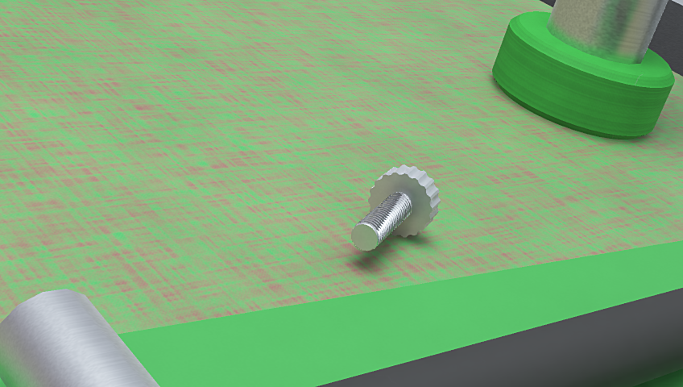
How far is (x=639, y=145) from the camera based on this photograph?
1.797 feet

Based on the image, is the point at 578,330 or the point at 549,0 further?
the point at 549,0

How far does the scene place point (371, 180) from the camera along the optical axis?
42.0cm

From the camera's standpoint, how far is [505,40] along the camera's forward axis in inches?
22.10

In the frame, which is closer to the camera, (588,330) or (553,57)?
(588,330)

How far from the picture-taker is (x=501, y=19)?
0.691 m

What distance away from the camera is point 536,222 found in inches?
16.88

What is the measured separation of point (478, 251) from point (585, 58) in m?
0.179

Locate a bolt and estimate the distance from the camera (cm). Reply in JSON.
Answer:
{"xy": [397, 207], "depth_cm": 36.8}

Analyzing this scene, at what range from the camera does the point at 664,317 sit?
0.330 meters

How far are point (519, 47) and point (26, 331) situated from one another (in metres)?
0.359

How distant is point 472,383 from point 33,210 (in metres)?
0.147

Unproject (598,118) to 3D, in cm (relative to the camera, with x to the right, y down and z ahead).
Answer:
(12.7, -3.7, 53.3)

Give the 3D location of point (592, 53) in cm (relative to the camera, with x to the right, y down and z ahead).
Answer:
(12.5, -7.0, 53.9)

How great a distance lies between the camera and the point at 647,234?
0.450 metres

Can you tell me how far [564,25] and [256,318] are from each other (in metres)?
0.296

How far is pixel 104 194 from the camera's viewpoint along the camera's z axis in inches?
13.85

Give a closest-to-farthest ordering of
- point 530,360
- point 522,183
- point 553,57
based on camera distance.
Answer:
point 530,360
point 522,183
point 553,57
